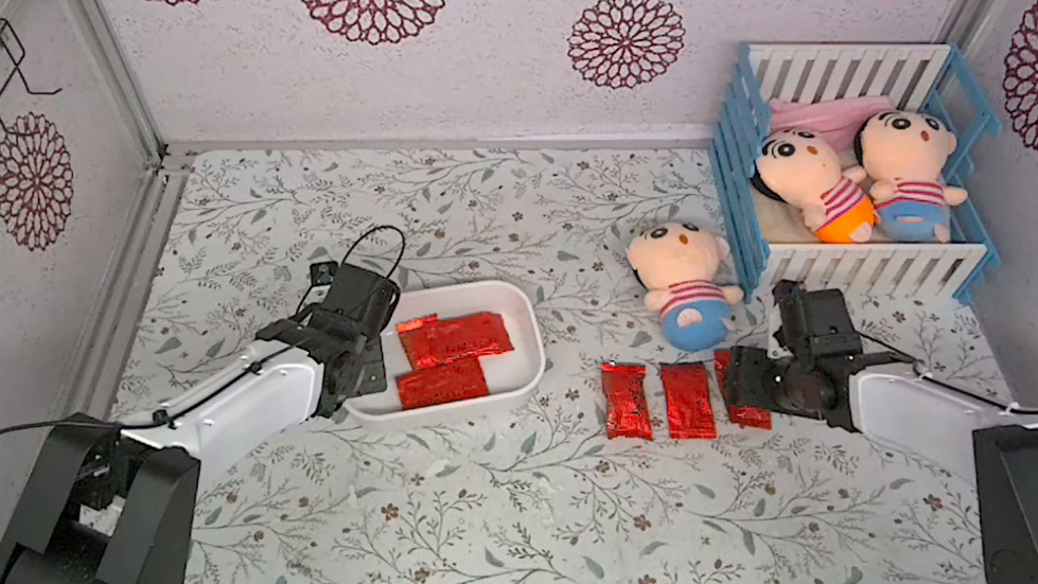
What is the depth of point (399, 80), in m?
1.204
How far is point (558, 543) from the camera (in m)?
0.858
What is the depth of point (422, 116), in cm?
124.5
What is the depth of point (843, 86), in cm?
111.0
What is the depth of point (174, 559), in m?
0.470
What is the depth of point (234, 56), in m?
1.152
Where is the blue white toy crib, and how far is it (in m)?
(845, 170), 1.054 m
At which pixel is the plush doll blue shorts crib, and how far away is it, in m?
(904, 154), 1.020 m
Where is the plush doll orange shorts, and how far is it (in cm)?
(804, 171), 103.0 cm
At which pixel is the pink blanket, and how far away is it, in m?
(838, 122), 1.117 m
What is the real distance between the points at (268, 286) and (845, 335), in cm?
71.9
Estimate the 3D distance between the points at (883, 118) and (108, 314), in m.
1.072
